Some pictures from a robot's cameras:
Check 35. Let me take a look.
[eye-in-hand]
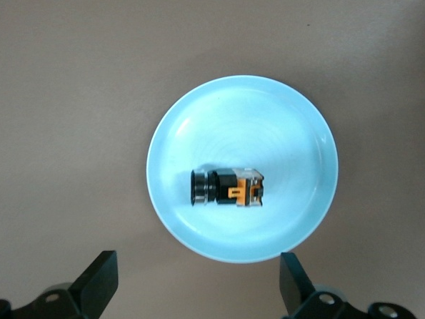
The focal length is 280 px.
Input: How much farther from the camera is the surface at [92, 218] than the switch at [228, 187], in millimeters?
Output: 50 mm
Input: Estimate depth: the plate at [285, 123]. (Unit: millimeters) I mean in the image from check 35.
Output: 272 mm
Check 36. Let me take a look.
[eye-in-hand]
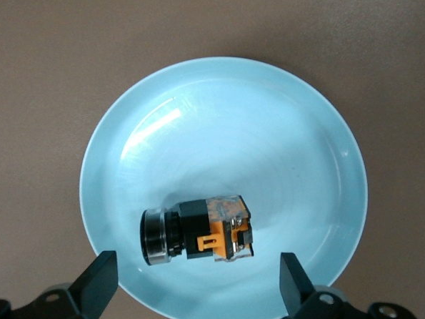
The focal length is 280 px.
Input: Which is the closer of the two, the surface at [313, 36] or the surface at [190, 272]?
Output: the surface at [313, 36]
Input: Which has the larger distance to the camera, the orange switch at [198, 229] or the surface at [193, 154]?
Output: the surface at [193, 154]
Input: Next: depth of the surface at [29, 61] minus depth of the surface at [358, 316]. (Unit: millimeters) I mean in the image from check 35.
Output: 172 mm
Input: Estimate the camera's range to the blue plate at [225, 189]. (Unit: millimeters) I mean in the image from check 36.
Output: 192 mm
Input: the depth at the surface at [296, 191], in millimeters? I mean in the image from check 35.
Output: 284 mm
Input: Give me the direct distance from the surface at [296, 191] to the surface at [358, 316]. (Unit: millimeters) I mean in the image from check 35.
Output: 188 mm
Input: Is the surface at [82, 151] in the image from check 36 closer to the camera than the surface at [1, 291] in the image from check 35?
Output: yep
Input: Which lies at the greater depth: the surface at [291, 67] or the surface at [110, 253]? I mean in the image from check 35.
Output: the surface at [291, 67]
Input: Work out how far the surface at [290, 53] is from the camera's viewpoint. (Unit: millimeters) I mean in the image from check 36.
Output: 175 mm
